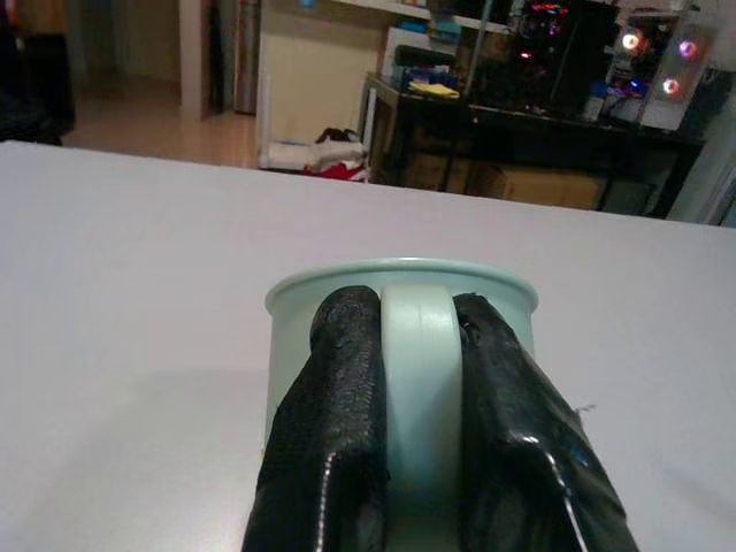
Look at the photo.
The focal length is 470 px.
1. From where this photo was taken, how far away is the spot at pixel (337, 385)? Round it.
0.06 metres
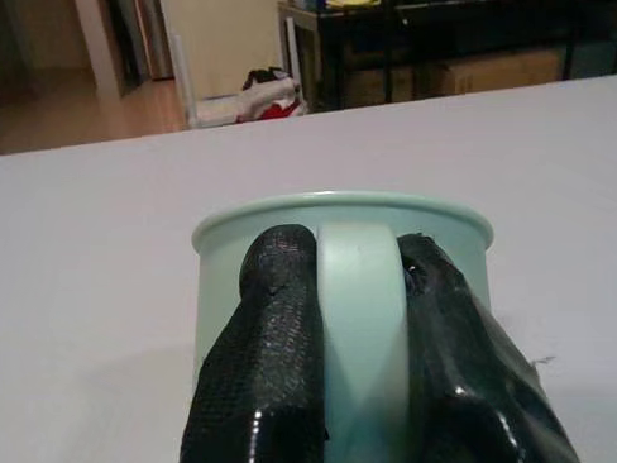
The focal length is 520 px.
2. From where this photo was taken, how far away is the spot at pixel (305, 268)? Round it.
0.08 metres
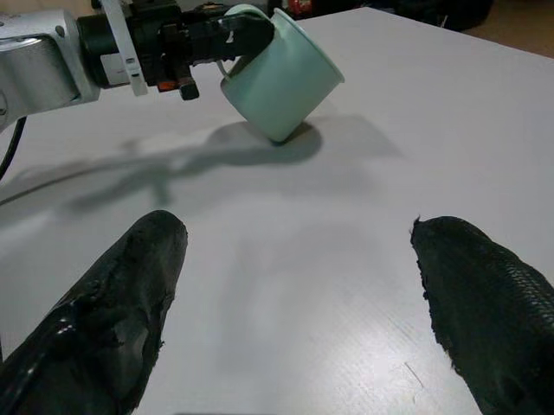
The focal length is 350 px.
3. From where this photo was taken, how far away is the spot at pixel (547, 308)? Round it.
0.06 metres
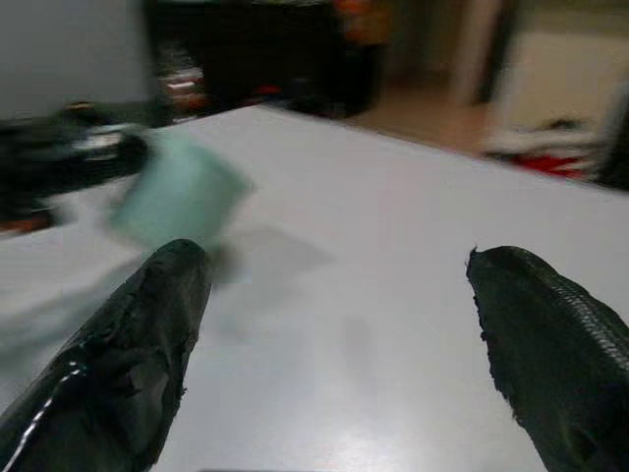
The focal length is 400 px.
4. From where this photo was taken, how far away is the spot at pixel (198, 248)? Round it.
0.10 metres
